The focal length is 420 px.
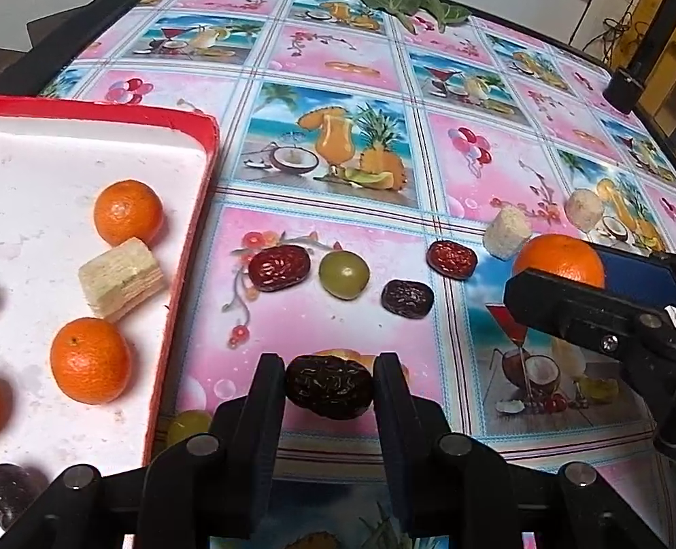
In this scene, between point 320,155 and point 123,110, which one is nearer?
point 123,110

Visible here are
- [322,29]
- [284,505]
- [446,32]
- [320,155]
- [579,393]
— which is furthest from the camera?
[446,32]

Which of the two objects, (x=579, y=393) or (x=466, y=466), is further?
(x=579, y=393)

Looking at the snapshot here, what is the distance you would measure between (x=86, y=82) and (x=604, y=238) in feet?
1.553

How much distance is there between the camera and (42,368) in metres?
0.154

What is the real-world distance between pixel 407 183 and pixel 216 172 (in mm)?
131

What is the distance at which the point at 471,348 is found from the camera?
21.9cm

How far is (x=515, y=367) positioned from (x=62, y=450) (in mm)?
230

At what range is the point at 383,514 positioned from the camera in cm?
16.0

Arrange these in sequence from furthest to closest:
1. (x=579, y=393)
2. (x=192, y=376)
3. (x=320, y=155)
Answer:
(x=320, y=155) > (x=579, y=393) > (x=192, y=376)

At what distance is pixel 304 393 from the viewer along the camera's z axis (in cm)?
11.6

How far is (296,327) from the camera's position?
0.206 meters

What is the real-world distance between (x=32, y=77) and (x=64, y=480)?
1.285ft

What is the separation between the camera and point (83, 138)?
240 millimetres

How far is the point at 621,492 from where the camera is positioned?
17.8cm

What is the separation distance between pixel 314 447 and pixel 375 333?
0.068m

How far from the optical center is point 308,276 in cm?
22.5

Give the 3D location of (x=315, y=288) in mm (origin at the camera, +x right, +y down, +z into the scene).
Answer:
(-12, 7, 222)

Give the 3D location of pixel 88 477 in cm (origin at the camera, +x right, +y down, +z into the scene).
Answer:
(-4.9, 4.1, 6.5)

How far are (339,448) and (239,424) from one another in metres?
0.099

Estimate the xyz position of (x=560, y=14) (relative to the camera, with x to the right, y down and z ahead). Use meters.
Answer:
(0.825, -0.940, 1.159)

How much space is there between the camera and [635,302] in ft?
0.323
